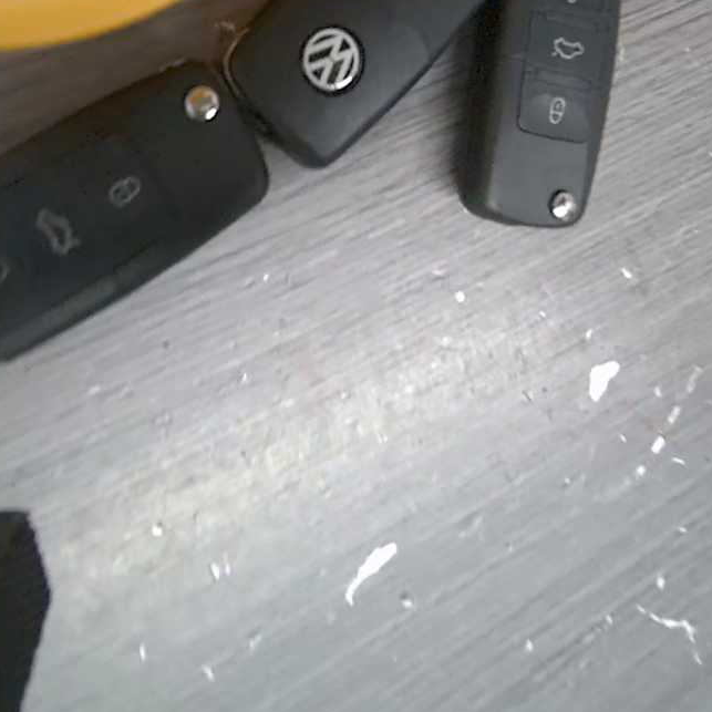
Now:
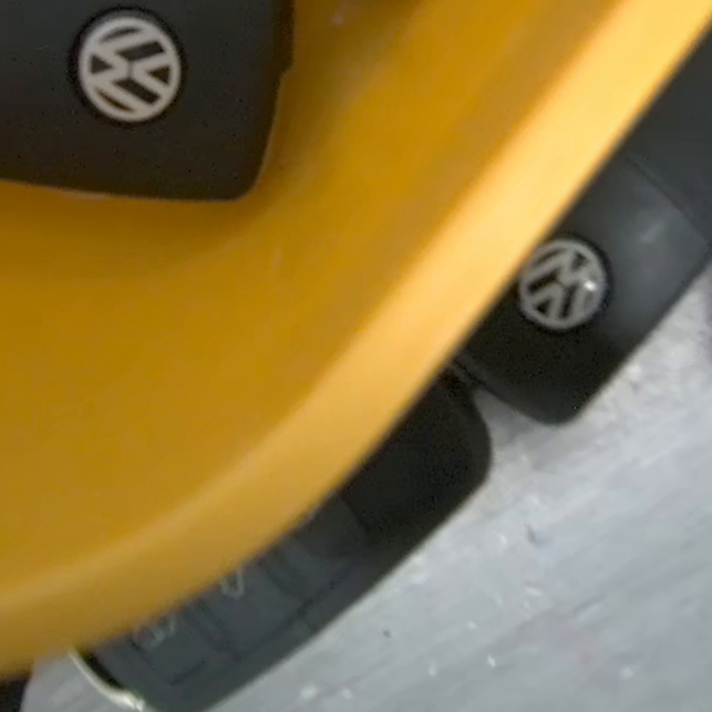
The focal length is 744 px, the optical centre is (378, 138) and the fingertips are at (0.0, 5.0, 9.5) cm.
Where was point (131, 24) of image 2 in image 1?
out of view
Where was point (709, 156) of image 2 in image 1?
out of view
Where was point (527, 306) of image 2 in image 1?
[307, 70]
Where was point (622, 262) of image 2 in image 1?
[372, 51]
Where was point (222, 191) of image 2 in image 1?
out of view
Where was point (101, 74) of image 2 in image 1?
out of view
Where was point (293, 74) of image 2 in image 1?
out of view
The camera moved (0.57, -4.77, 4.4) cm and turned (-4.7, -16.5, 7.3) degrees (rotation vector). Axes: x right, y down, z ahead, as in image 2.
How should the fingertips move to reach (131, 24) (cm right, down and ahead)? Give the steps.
Match in image 1: out of view, so can't triangulate
Estimated depth ≈ 9.1 cm
Right of the camera = (x - centre x) · depth / focal length = (131 - 378) · 9.1 / 744 = -3.0 cm
Down from the camera = (y - centre y) · depth / focal length = (24 - 138) · 9.1 / 744 = -1.4 cm
Offset = (right, down, depth) - fingertips = (-3.0, -1.4, 9.1) - (0.0, 5.0, 9.5) = (-3.0, -6.4, -0.4) cm
If I closed now, would that point be between the fingertips? no
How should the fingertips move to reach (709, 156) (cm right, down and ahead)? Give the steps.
Match in image 1: out of view, so can't triangulate
Estimated depth ≈ 10.3 cm
Right of the camera = (x - centre x) · depth / focal length = (709 - 378) · 10.3 / 744 = 4.6 cm
Down from the camera = (y - centre y) · depth / focal length = (156 - 138) · 10.3 / 744 = 0.2 cm
Offset = (right, down, depth) - fingertips = (4.6, 0.2, 10.3) - (0.0, 5.0, 9.5) = (4.6, -4.8, 0.8) cm
If I closed now, would that point be between the fingertips? no
